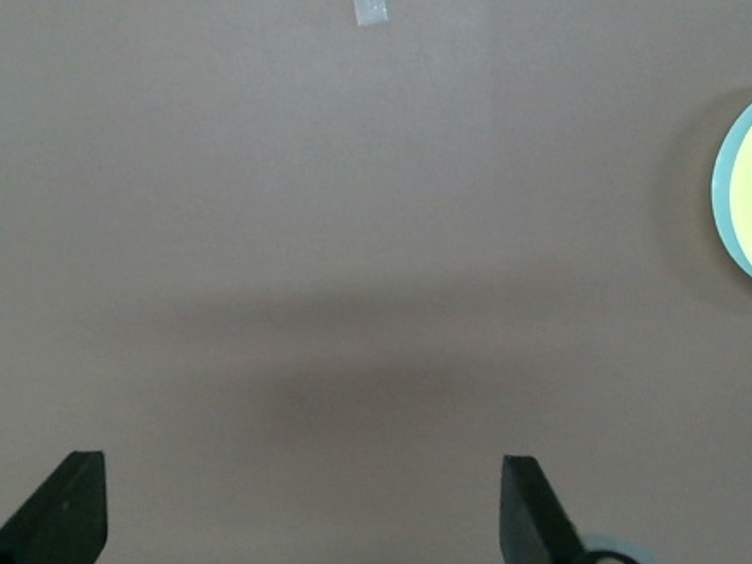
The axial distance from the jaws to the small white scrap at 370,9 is 371 millimeters.
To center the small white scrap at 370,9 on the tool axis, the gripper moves 27 millimeters right and 190 millimeters up.
